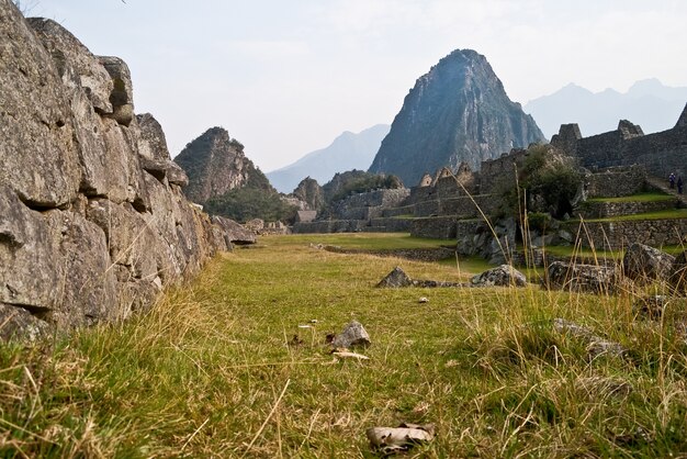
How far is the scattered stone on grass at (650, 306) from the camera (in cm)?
501.2
